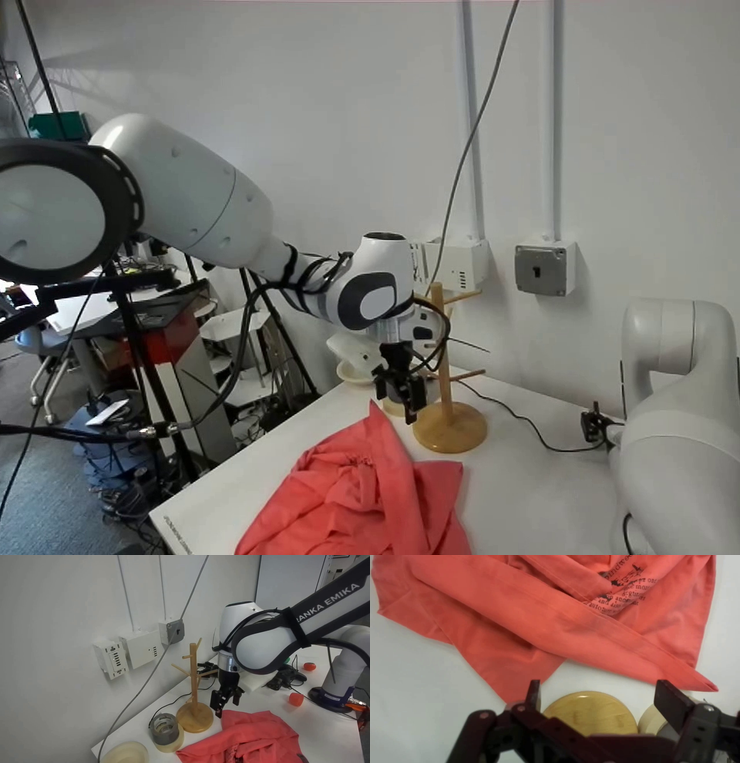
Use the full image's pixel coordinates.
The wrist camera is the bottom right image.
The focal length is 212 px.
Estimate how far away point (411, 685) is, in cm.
29.8
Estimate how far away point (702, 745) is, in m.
0.082
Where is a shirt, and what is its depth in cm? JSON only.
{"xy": [520, 615], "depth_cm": 24.8}
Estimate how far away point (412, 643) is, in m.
0.282
